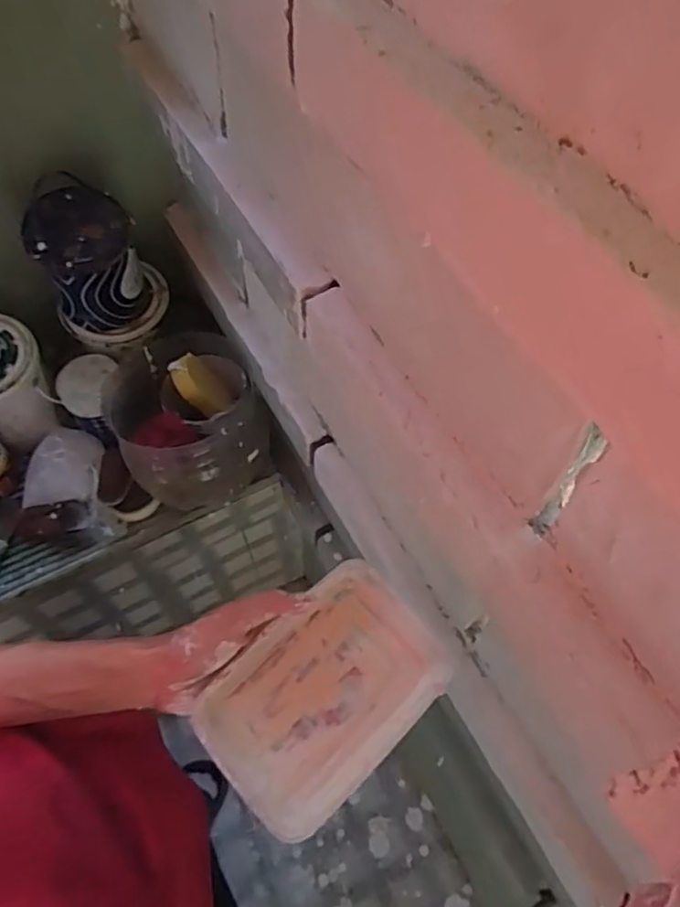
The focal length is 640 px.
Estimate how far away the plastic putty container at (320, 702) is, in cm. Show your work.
Endpoints: (411, 611), (233, 789)
Real size ≈ 18.0 cm
Apparent size = √((411 - 233)² + (789 - 611)²) = 252 px
Depth = focal length · real size / apparent size = 640 · 18.0 / 252 = 45.7 cm
